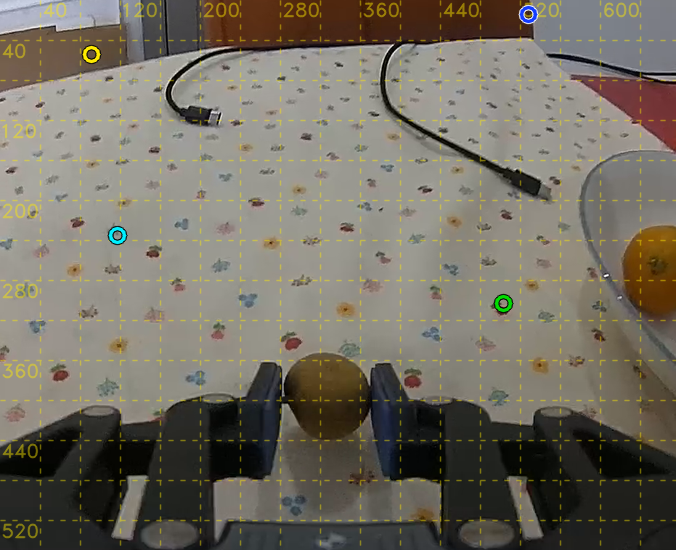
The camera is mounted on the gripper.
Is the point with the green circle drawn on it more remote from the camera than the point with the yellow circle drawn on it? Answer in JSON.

{"estimate": false}

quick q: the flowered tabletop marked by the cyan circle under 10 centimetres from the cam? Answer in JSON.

{"estimate": false}

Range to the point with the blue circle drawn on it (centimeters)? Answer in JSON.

{"estimate_cm": 62.8}

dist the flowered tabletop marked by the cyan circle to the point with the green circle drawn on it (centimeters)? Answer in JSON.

{"estimate_cm": 17.2}

